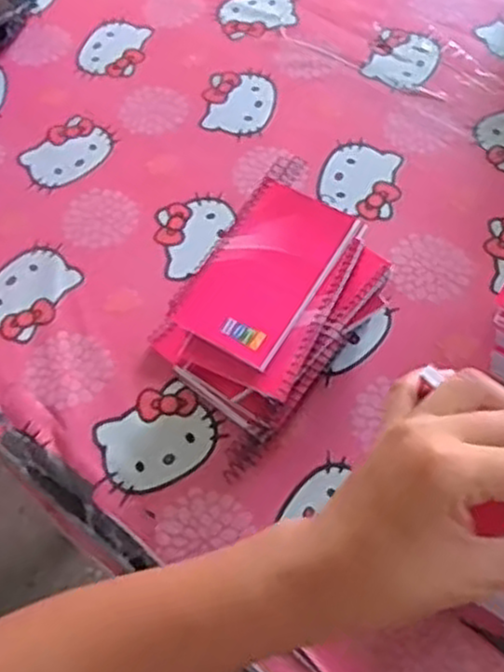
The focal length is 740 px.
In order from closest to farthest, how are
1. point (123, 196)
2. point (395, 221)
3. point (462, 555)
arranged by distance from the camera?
point (462, 555), point (395, 221), point (123, 196)

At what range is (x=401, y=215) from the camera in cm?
61.0

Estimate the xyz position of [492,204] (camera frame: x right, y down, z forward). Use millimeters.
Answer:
(202, -110, 595)

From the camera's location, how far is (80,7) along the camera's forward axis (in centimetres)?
80.4

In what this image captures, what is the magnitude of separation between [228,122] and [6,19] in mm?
267

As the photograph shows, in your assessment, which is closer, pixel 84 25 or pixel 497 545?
pixel 497 545

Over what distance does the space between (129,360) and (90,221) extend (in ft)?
0.466

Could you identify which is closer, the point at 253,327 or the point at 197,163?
the point at 253,327

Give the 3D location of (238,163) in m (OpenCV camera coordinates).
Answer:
(-0.012, -0.158, 0.667)

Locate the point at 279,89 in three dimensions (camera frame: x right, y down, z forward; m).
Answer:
(0.025, -0.239, 0.697)

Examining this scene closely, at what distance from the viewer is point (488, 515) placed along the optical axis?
0.309 m

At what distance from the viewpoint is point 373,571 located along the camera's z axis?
11.91 inches

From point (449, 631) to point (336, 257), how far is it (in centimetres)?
24.9

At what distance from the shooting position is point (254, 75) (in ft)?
2.336

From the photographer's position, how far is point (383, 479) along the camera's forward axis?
0.300 m

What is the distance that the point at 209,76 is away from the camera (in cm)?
72.1

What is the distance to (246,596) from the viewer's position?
0.322m

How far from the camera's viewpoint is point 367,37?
710mm

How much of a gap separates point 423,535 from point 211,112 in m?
0.508

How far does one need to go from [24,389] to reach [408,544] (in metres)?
0.377

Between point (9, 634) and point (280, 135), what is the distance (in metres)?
0.459

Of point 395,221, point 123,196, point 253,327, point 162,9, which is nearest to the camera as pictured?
point 253,327

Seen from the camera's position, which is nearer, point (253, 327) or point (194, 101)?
point (253, 327)
